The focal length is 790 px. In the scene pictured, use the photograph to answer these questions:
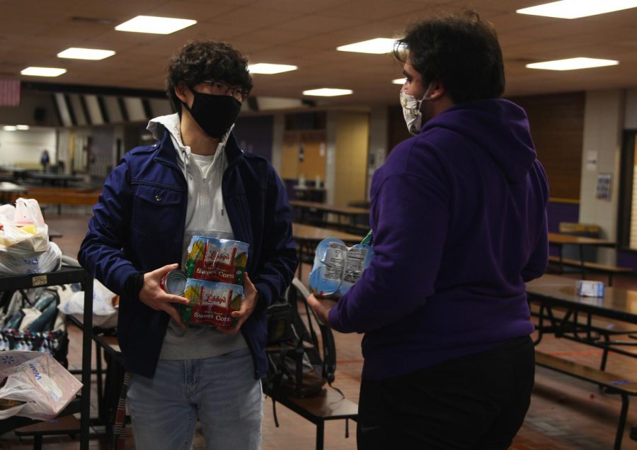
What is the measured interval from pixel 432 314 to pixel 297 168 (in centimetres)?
1919

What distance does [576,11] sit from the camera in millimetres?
7000

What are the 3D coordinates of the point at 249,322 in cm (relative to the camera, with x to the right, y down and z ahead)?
(-18, 25, 205)

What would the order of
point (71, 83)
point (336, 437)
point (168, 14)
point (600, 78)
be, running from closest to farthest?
1. point (336, 437)
2. point (168, 14)
3. point (600, 78)
4. point (71, 83)

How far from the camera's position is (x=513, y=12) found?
7.02 metres

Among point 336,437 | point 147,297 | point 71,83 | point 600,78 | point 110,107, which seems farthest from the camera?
point 110,107

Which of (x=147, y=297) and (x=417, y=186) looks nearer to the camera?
(x=417, y=186)

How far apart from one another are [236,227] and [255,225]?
10cm

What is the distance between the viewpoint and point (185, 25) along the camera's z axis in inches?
339

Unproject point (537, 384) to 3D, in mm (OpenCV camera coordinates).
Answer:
(1566, 1138, 5664)

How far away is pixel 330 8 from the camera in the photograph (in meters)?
7.30

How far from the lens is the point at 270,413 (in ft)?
15.4

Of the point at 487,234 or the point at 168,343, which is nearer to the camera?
the point at 487,234

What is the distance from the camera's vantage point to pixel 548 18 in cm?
727

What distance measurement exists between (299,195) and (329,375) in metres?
16.5

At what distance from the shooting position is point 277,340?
331 cm

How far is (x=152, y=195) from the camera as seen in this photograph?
6.48 ft

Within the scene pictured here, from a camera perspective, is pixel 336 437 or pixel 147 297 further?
pixel 336 437

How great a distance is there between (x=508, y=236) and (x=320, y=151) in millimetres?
18067

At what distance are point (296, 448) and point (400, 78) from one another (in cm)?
946

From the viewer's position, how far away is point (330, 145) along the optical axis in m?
19.3

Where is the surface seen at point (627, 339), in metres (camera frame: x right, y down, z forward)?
(2.81, 1.04, 7.20)

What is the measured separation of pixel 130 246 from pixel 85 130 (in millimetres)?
36588
